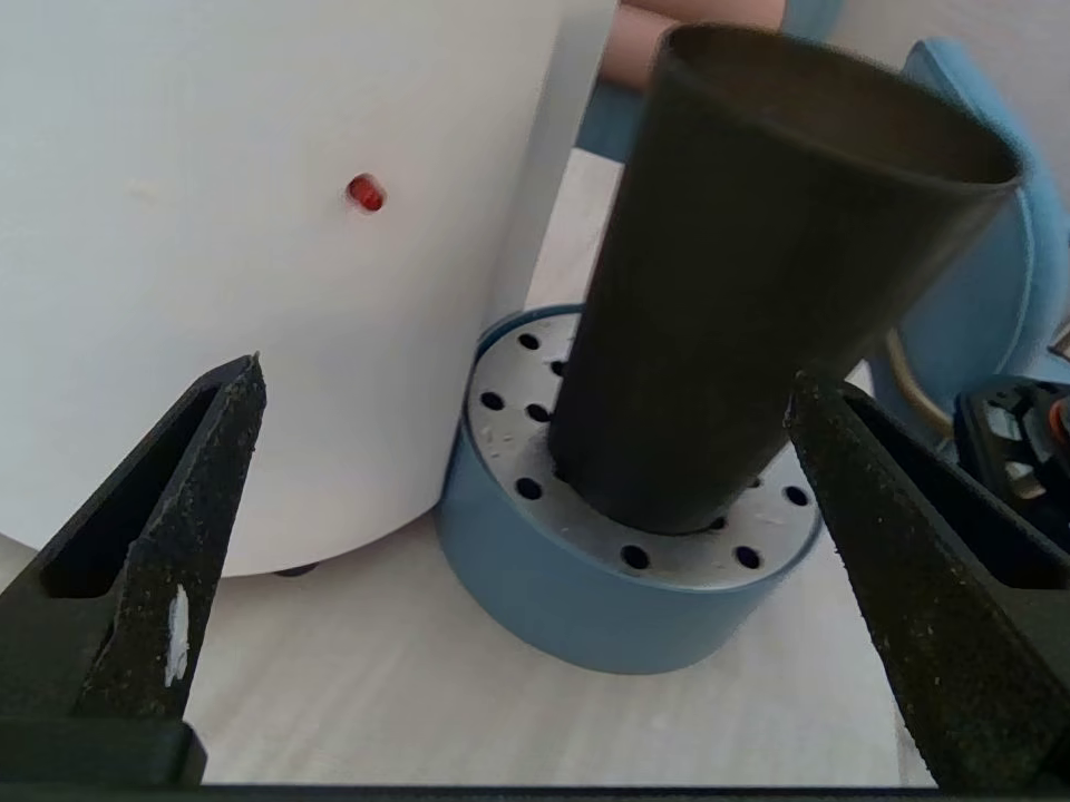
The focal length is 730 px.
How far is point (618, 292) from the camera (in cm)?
17.0
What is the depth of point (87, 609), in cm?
7.5
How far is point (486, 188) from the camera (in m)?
0.153
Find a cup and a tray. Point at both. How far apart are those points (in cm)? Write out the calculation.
Cup: pixel (752, 280), depth: about 14.3 cm
Tray: pixel (596, 614), depth: about 20.8 cm
Offset across the image: about 8.7 cm
Depth offset = 20.8 - 14.3 = 6.5 cm
Distance = sqrt(offset across the image^2 + depth offset^2) = sqrt(8.7^2 + 6.5^2) = 10.9 cm
